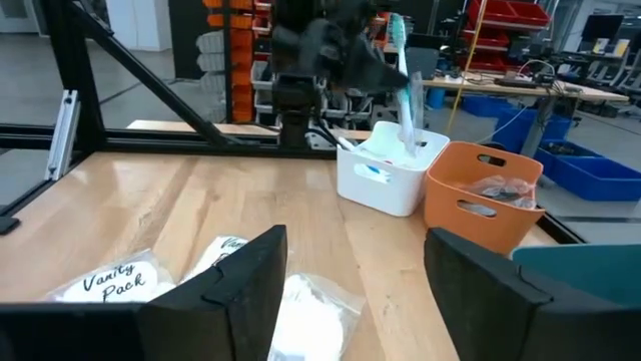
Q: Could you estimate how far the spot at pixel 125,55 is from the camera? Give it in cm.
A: Approximately 51.0 cm.
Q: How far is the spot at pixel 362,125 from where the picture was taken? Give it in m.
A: Approximately 2.295 m.
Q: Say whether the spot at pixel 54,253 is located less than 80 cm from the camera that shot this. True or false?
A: True.
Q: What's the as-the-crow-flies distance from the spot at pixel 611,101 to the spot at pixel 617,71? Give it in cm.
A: Approximately 289.2 cm.
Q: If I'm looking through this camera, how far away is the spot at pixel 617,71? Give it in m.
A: Approximately 4.415 m.
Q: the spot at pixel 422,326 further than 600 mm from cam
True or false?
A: False.
